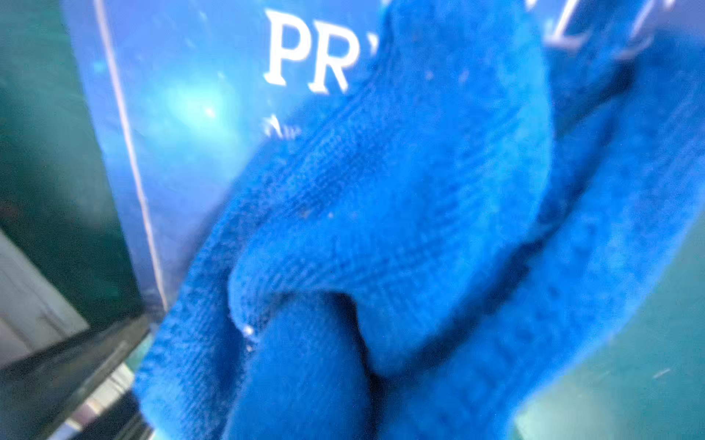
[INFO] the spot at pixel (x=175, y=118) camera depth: 6.7 centimetres
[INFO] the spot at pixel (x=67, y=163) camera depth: 7.9 centimetres
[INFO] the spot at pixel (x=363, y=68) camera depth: 6.1 centimetres
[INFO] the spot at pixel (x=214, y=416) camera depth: 7.7 centimetres
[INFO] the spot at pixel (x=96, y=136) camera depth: 7.5 centimetres
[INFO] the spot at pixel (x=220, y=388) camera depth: 7.7 centimetres
